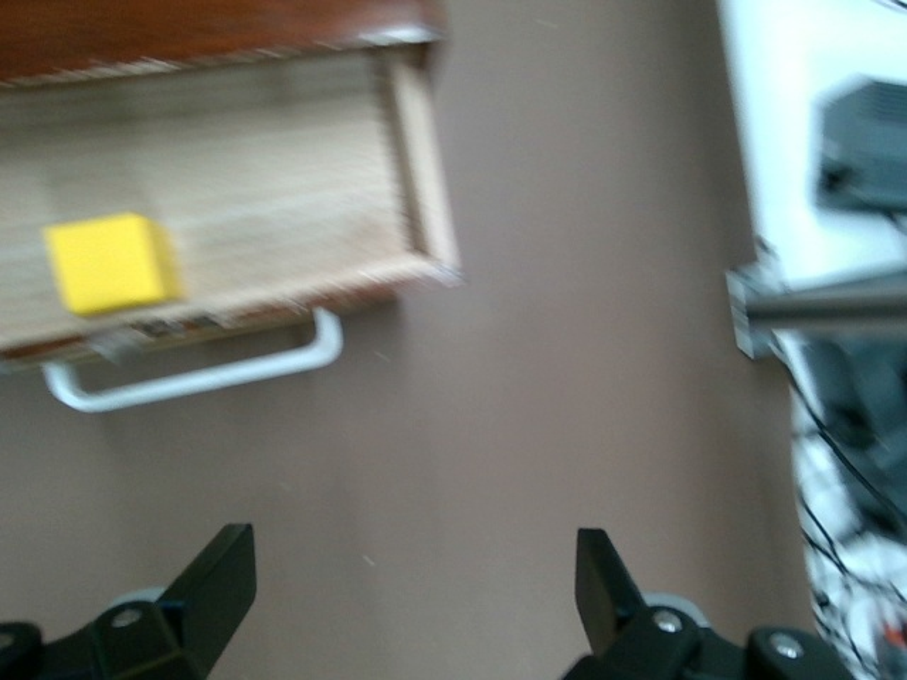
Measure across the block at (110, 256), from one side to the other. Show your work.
Physical span ≈ 5.2 cm
Edges: (103, 217), (121, 308)
Span in the image = √((121 - 103)² + (308 - 217)²) = 93 px
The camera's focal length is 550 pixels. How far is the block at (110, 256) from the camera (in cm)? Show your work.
Depth = focal length · physical span / span in the image = 550 · 5.2 / 93 = 30.8 cm
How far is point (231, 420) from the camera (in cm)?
47.5
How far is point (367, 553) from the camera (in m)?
0.501
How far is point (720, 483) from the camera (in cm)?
56.8
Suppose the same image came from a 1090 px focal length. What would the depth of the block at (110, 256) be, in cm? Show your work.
Depth = focal length · physical span / span in the image = 1090 · 5.2 / 93 = 60.9 cm
